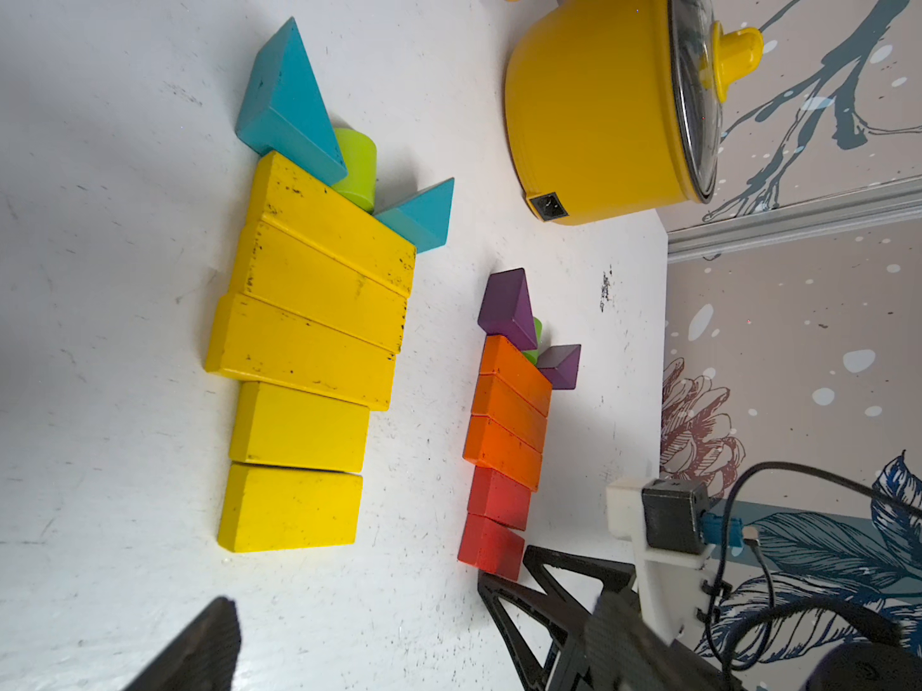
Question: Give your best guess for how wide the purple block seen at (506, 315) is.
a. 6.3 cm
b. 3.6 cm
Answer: b.

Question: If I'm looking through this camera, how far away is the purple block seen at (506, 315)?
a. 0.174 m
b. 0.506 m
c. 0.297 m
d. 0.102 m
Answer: c.

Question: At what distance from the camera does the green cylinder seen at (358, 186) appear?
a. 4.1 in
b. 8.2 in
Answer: b.

